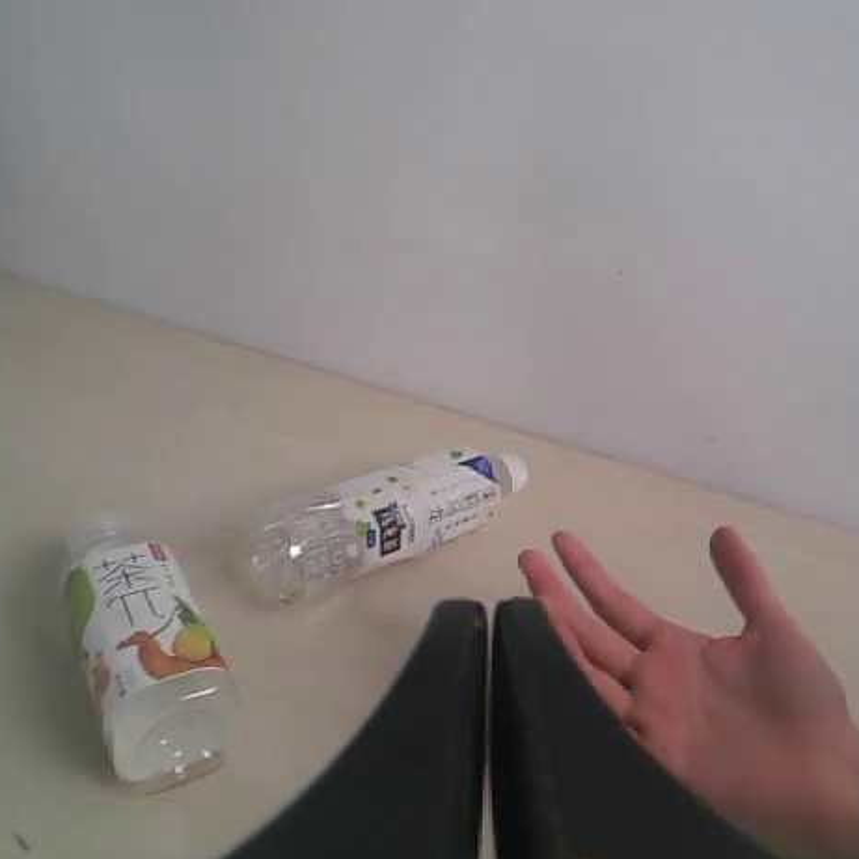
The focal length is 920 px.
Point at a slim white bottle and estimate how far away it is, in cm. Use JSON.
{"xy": [381, 520], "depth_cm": 58.4}
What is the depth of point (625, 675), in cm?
45.1
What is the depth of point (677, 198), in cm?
65.3
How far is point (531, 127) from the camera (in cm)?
67.6
